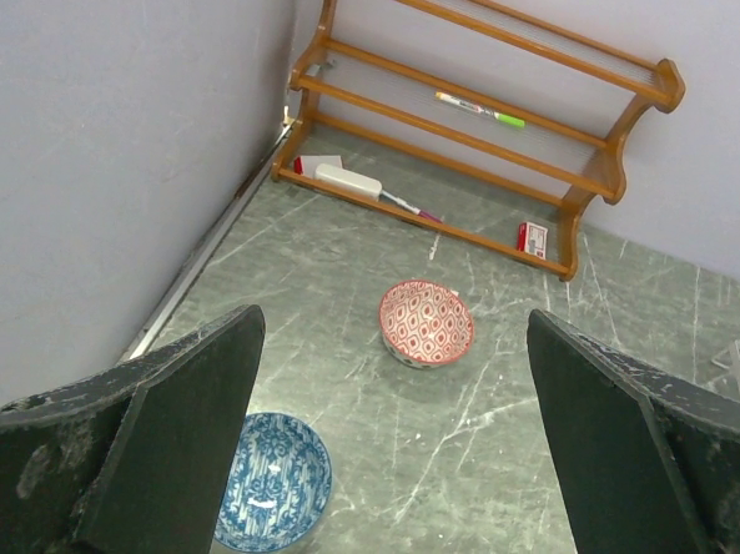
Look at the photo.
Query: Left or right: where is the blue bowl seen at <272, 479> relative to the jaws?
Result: left
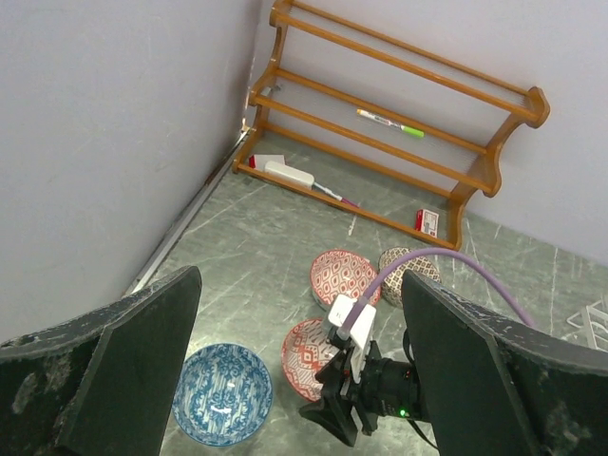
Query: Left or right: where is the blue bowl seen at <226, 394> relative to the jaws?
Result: left
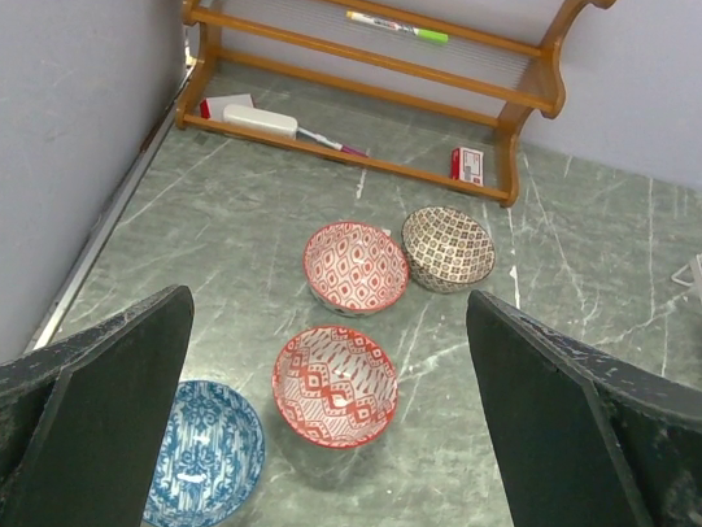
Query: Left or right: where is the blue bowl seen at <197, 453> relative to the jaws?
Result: left
